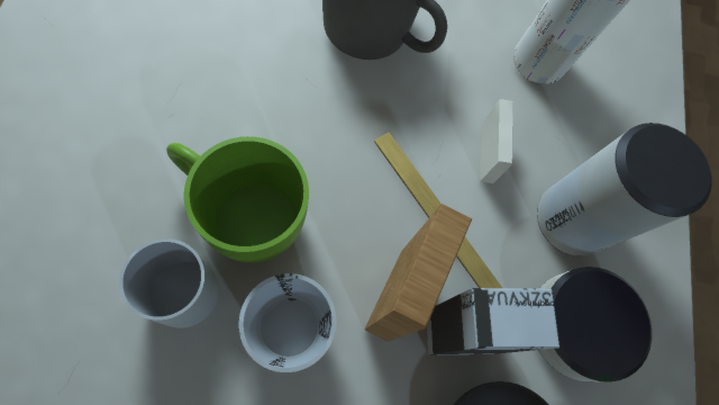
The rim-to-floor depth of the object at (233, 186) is 67mm.
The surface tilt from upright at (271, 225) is 90 degrees.
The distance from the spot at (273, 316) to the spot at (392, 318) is 120mm.
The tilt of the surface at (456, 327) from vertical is 0 degrees.
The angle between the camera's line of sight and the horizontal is 70 degrees.
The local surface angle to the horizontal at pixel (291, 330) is 0 degrees.
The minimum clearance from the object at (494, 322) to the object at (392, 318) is 18mm.
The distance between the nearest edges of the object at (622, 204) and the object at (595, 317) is 15mm.
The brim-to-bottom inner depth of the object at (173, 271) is 61mm.
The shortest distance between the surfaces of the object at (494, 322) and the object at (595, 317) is 34mm.
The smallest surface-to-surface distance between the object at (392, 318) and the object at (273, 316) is 25mm.
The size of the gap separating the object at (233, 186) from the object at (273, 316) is 15mm.
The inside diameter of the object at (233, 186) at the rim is 76mm.
